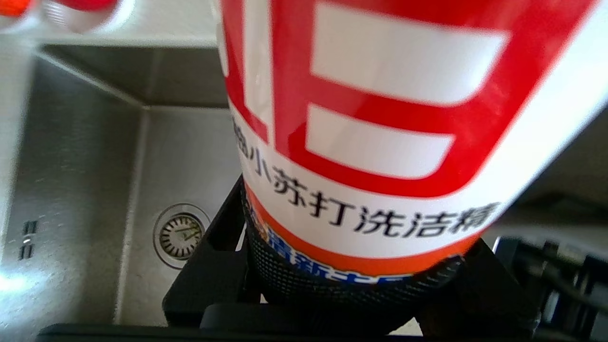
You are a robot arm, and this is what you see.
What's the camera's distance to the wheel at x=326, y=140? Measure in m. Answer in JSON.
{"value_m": null}
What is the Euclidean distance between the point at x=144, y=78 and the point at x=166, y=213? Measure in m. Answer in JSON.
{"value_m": 0.244}
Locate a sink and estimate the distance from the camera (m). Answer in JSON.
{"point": [85, 180], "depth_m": 0.481}
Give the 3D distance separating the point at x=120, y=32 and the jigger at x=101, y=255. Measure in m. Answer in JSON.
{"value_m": null}
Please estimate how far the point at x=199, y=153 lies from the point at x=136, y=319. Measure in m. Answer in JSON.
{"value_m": 0.321}
